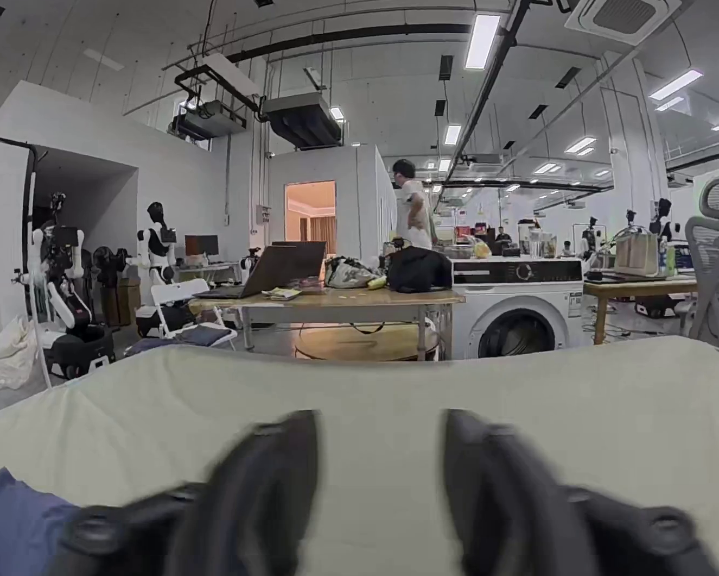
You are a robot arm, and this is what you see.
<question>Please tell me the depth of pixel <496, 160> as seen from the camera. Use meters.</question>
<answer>7.13</answer>
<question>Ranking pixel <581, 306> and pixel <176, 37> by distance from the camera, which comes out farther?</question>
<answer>pixel <176, 37></answer>
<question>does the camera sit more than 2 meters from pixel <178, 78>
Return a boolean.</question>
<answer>true</answer>
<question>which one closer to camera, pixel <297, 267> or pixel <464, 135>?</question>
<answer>pixel <297, 267></answer>
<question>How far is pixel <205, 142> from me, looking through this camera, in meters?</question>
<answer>5.50</answer>
